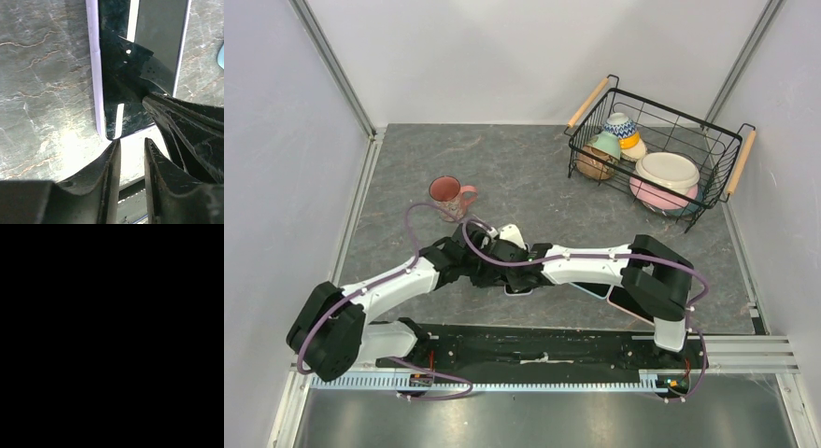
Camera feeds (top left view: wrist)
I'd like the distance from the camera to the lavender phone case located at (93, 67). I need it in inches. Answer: 5.8 in
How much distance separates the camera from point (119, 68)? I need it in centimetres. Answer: 15.1 cm
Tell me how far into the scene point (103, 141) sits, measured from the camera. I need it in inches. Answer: 7.6 in
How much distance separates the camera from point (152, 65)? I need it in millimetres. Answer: 163 mm
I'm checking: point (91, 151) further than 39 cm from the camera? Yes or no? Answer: No
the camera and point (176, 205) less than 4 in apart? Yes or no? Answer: Yes
